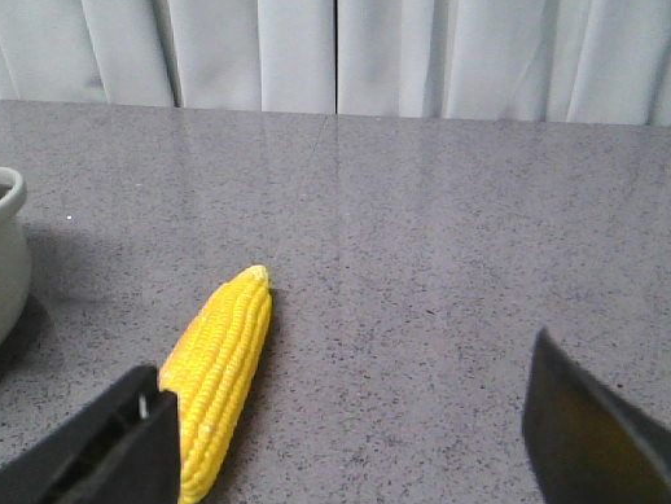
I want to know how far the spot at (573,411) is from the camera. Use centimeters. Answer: The spot at (573,411) sits about 9.5cm away.
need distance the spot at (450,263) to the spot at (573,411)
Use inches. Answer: Somewhere around 16.1in.
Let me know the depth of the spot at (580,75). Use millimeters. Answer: Approximately 691mm.
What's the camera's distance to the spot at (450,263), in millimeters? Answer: It's about 501mm away.
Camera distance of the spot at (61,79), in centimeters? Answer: Estimated at 77.8cm.
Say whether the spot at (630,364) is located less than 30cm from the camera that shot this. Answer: No
